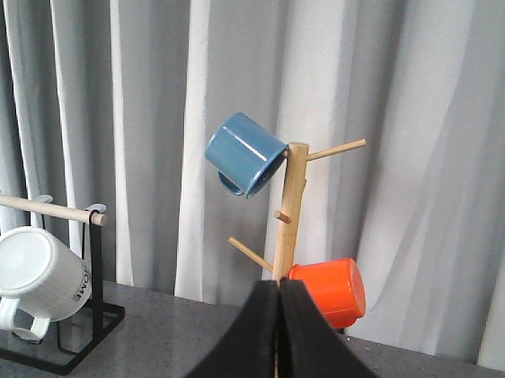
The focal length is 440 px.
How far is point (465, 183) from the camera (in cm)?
54.3
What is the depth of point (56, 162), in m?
0.71
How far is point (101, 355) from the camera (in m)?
0.55
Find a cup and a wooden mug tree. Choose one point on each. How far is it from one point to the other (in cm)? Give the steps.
Cup: at (40, 278), depth ≈ 46.0 cm
Wooden mug tree: at (298, 154), depth ≈ 45.9 cm
Offset in the image plane ≈ 29.5 cm
Depth offset = 46.0 - 45.9 = 0.1 cm
Total distance = sqrt(offset in the image plane^2 + depth offset^2) = sqrt(29.5^2 + 0.1^2) = 29.5 cm
